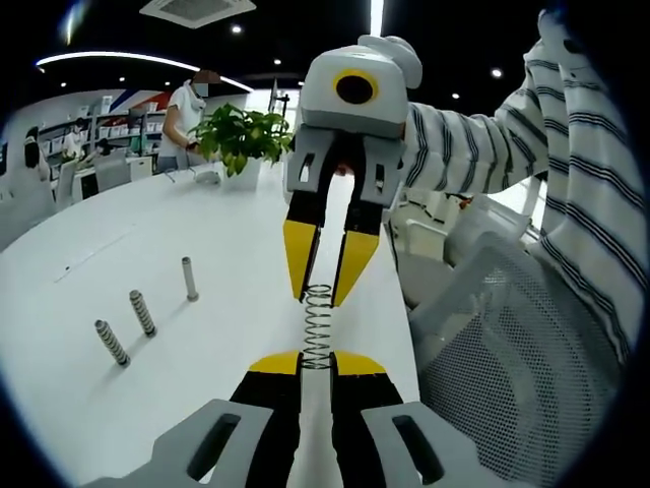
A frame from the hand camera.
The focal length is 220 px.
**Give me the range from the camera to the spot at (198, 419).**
1.7in

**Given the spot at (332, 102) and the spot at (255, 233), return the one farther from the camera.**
the spot at (255, 233)

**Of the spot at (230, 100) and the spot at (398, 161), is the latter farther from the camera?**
no

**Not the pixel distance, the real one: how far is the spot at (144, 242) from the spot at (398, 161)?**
17.6in

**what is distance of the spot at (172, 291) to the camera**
9.4in

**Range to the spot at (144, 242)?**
12.7in

